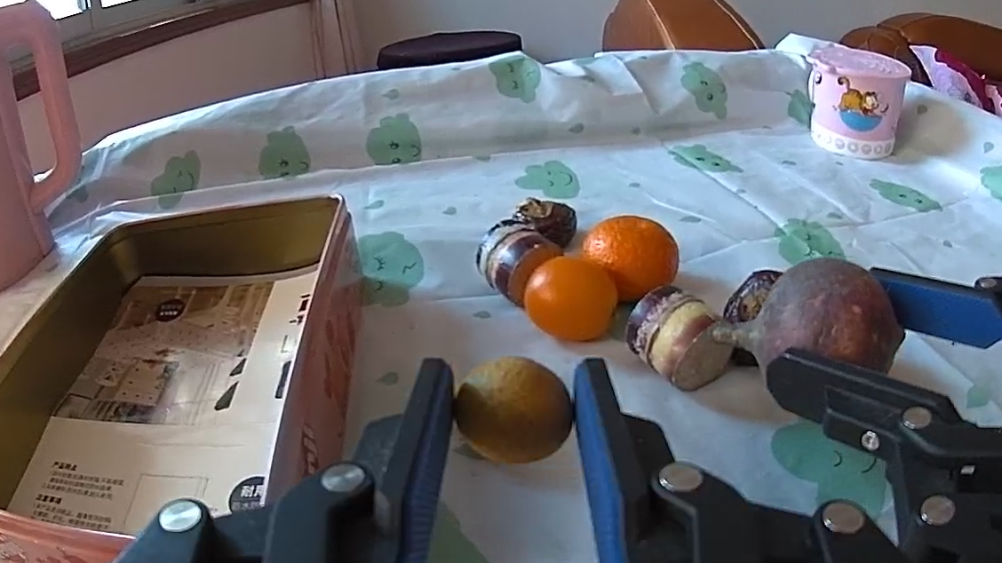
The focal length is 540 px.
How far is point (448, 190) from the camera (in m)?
0.374
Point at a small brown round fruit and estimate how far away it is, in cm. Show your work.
Location: (510, 406)
Opposite edges: (513, 356), (513, 463)
Span in the image = 463 - 356 = 107 px
Actual span ~ 2.4 cm
Distance = focal length * actual span / span in the image = 540 * 2.4 / 107 = 12.1 cm
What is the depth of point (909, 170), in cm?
38.8
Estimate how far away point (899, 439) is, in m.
0.092
